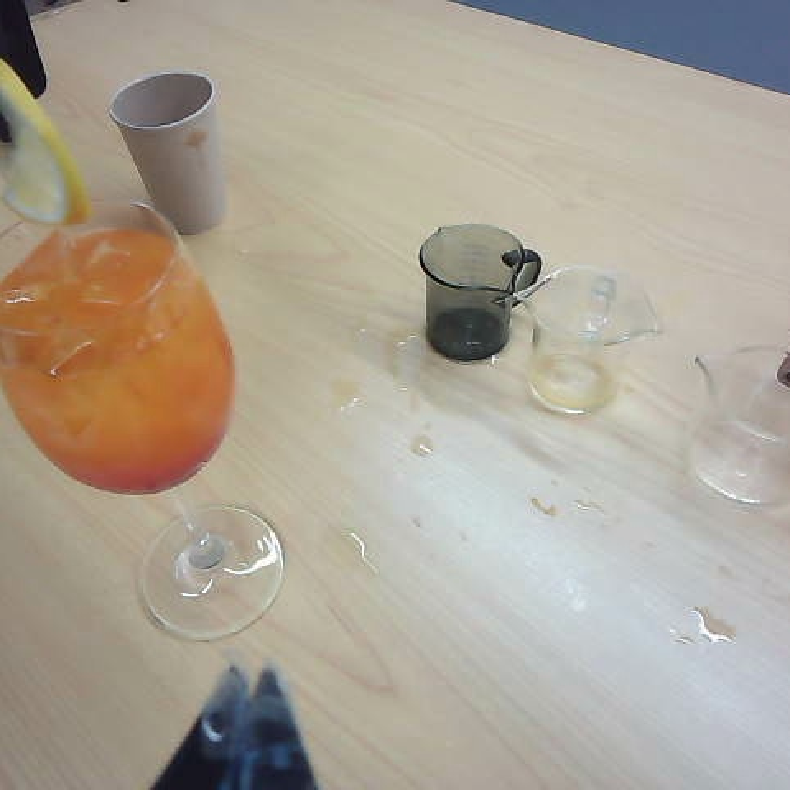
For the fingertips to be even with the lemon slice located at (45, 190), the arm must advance 0.16 meters.
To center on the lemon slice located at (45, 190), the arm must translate left.
